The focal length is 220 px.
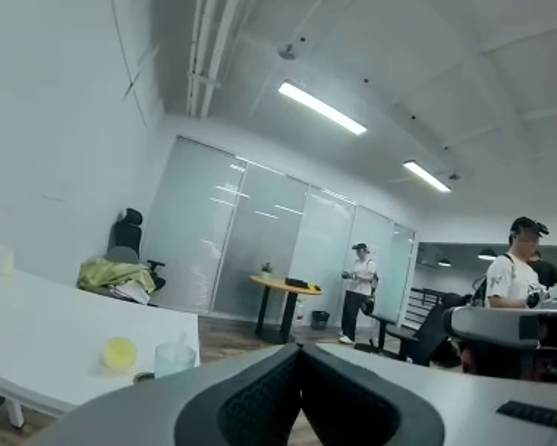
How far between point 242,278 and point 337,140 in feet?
8.965

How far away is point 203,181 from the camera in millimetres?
2840

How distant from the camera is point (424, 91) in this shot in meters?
2.393

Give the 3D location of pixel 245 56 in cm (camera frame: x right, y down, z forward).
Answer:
(-43.8, -209.0, 244.1)

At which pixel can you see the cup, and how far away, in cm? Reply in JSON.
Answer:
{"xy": [175, 358], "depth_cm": 32.8}

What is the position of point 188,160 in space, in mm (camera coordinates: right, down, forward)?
(-1181, -821, 2781)

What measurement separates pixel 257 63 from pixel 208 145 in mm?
1239

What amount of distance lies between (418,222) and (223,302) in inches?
172.22

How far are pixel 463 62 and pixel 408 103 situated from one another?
3.285 feet

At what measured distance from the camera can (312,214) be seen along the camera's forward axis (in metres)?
3.412

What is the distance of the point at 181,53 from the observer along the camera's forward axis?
2.161m

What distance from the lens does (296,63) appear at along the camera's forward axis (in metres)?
2.425

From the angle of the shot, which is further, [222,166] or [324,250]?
[324,250]

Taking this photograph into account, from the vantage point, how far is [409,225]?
4318 millimetres

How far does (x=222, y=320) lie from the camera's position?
8.798 feet

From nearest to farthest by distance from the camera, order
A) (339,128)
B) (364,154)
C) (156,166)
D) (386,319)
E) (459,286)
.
(386,319) → (156,166) → (339,128) → (364,154) → (459,286)

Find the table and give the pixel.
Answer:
(2,326)

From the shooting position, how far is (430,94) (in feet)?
7.854

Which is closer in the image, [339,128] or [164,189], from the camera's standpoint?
[164,189]
